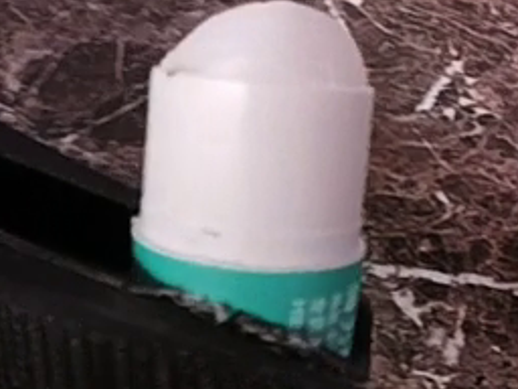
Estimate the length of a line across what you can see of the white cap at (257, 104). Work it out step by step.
Real span ~ 2.2 cm
Opposite edges: (246, 267), (264, 2)
Span in the image = sqrt((264 - 246)**2 + (267 - 2)**2) = 266 px
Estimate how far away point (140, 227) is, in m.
0.063
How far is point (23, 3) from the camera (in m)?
0.499
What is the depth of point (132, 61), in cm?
42.6
